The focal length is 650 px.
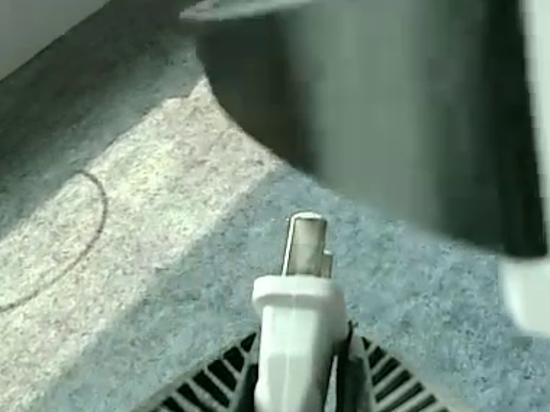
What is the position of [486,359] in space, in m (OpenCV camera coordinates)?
(0.082, 0.059, 0.246)

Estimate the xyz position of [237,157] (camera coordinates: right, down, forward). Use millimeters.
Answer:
(-21, -28, 379)

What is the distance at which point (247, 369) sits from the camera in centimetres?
11.0

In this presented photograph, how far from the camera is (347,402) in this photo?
0.11 metres

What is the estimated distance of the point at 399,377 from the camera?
10.5 centimetres

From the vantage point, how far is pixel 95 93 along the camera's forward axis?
468 mm

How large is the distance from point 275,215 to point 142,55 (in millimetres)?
211

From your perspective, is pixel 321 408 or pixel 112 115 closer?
pixel 321 408

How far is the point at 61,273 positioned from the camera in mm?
349

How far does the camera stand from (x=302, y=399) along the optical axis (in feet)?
0.35

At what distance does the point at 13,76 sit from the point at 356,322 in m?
0.36

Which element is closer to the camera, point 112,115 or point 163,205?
point 163,205

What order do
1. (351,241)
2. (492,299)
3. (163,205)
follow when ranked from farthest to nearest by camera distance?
(163,205) → (351,241) → (492,299)

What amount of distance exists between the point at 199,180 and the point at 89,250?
0.230 ft

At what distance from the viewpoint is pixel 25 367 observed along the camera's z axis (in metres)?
0.31

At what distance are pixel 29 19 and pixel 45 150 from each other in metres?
0.09

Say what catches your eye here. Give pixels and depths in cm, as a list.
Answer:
- white two-prong plug [293,332]: 10.7 cm

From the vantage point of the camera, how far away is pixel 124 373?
29.1 centimetres
